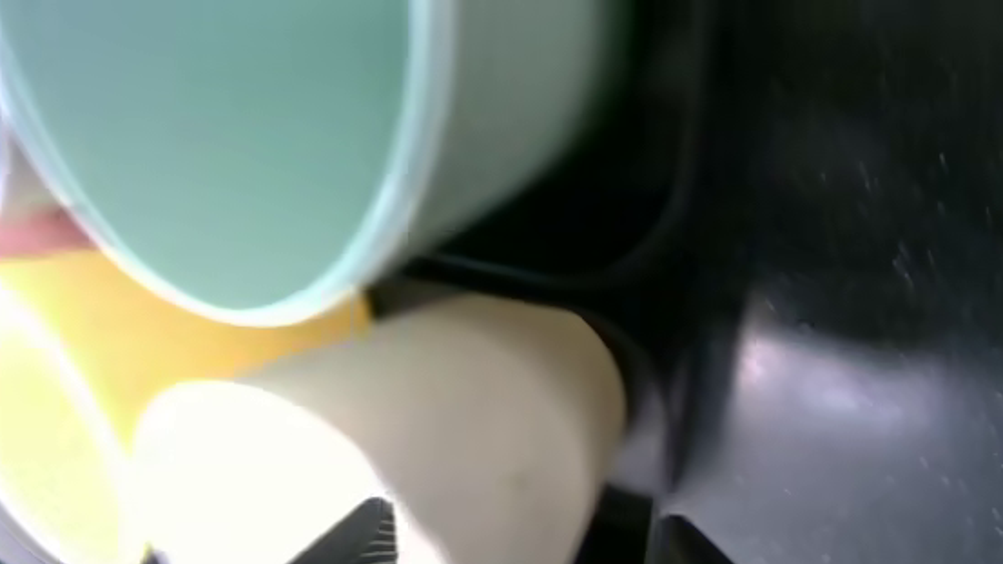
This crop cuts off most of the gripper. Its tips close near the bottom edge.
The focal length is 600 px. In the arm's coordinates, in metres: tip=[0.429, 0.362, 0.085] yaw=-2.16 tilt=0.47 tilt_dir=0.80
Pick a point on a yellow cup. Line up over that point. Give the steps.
Yellow cup: at (71, 345)
Going straight down, the gripper lands at: (567, 482)
Gap right in the picture ≈ -0.075 m
Gap up in the picture ≈ 0.028 m
Picture right, in the arm's axes = (cos(yaw), sin(yaw)) = (cos(-2.16), sin(-2.16)) = (-0.556, -0.831)
Picture up, in the arm's axes = (-sin(yaw), cos(yaw)) = (0.831, -0.556)
Move = gap right × picture right + gap up × picture up = -0.075 × (-0.556, -0.831) + 0.028 × (0.831, -0.556) = (0.065, 0.047) m
Goal = tip + move = (0.429, 0.362) + (0.065, 0.047) = (0.494, 0.409) m
Distance to move = √(0.065² + 0.047²) = 0.080 m
Lined up already (within 0.02 m)? 0.080 ≥ 0.02, so no
